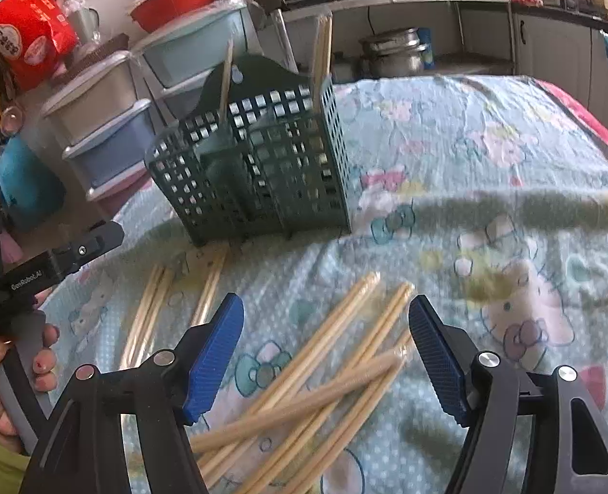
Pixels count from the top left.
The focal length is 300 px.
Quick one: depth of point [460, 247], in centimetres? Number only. 20.1
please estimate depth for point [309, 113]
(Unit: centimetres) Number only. 18.7
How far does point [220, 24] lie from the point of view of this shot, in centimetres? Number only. 59.9
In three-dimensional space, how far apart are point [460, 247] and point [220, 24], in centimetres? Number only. 79.5
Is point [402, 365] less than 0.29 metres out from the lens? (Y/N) Y
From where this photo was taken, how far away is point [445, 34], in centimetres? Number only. 113.3
